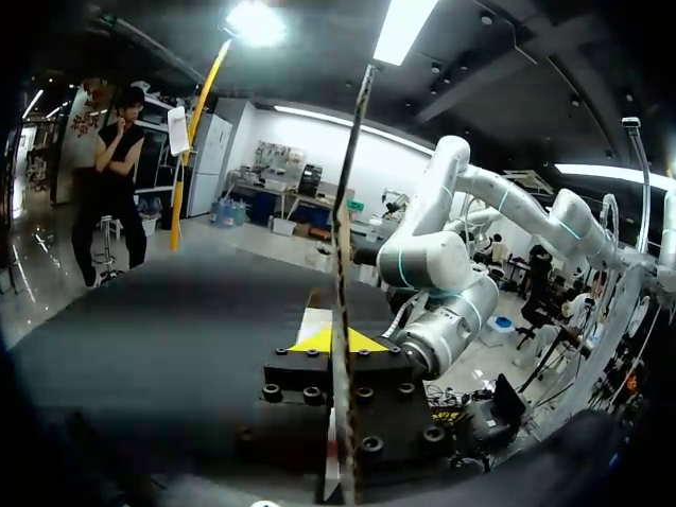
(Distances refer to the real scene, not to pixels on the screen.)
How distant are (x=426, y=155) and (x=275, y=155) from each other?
3.447 meters

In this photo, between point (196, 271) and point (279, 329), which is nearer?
point (279, 329)

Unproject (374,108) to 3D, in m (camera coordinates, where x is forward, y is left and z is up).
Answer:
(4.031, -0.769, 3.094)

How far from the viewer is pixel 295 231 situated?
13.801ft

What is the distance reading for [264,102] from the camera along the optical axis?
3911 mm

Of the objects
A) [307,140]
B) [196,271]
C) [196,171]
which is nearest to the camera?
[196,271]

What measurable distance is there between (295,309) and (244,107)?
4874 millimetres

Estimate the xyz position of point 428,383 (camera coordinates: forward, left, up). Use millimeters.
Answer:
(1325, -645, -941)

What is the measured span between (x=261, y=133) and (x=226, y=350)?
17.244 feet

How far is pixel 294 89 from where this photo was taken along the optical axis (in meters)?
3.840

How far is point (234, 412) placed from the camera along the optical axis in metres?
0.204

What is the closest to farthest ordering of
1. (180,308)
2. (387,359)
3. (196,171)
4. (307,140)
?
(387,359)
(180,308)
(196,171)
(307,140)

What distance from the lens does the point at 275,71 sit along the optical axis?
10.377 feet

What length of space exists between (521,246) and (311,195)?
6099 millimetres

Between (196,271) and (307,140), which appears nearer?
(196,271)

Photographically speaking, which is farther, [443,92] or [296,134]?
[296,134]

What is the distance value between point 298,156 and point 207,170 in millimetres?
2001

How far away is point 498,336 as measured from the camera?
189.2cm

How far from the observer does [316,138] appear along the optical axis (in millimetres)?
4461

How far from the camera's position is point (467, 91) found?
2057mm

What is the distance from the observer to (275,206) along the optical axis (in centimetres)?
437.3

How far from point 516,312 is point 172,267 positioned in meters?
5.050

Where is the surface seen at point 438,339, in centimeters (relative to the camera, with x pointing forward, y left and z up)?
(26.8, -13.7, -11.9)
